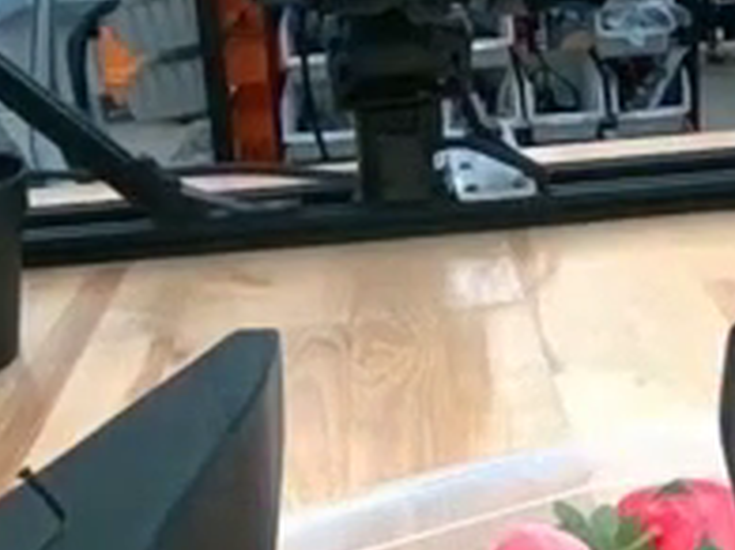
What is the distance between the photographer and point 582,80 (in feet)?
7.549

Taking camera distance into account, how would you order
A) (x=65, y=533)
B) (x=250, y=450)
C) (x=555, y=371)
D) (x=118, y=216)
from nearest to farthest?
1. (x=65, y=533)
2. (x=250, y=450)
3. (x=555, y=371)
4. (x=118, y=216)

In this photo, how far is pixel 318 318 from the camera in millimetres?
648

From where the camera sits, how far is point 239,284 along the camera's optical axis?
707mm

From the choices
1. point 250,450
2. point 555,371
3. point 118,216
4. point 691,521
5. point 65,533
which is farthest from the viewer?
point 118,216

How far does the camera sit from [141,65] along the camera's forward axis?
110.27 inches

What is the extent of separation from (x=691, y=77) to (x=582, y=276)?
1.750 meters

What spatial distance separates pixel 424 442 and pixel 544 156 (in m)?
0.390

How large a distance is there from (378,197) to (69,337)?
21.5 cm

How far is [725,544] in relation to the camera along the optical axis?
349 millimetres

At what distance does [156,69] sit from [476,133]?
213.6cm

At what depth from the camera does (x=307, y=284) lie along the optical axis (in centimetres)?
69.7

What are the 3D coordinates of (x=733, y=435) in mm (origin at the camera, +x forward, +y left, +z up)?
(104, -31, -13)

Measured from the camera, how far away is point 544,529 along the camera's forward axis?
1.124ft

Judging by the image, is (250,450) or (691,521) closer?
(250,450)

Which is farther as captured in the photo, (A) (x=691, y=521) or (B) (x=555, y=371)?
(B) (x=555, y=371)

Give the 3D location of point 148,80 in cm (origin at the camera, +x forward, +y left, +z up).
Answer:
(280.8, 50.7, 45.4)

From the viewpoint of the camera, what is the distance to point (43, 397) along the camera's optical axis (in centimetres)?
59.0

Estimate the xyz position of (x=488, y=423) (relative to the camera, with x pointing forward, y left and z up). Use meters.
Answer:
(0.524, -0.051, -0.062)

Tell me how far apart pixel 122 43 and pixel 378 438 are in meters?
2.538

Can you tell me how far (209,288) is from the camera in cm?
70.5

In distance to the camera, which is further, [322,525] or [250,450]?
[322,525]

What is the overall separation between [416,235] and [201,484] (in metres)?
0.681
